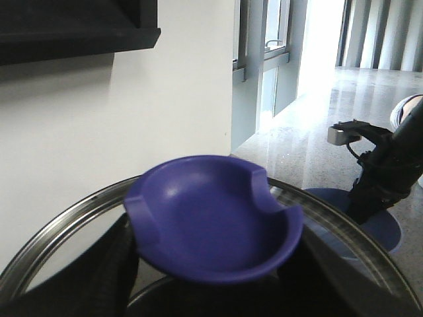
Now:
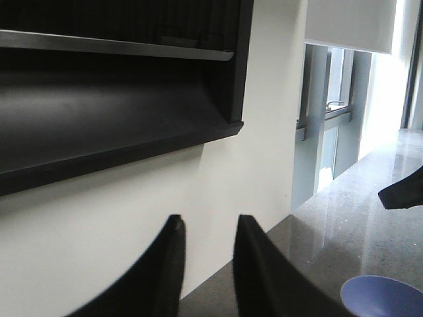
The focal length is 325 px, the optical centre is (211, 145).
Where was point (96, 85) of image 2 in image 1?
out of view
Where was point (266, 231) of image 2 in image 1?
hidden
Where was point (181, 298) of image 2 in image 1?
on the gripper
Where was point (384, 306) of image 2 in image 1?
hidden
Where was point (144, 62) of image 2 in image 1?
out of view
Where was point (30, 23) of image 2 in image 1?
out of view
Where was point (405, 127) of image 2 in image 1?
[340, 64]
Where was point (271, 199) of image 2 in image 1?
[209, 138]
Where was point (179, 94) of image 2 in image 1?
out of view
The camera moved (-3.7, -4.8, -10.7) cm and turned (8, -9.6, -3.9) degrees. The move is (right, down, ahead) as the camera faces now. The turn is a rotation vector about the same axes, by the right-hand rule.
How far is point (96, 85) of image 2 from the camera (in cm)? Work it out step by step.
Match in image 1: out of view, so can't triangulate
Depth by eye ~ 35.2 cm
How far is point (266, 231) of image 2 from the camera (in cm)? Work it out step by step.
Match in image 1: hidden, so can't triangulate
Depth by eye ~ 82.6 cm
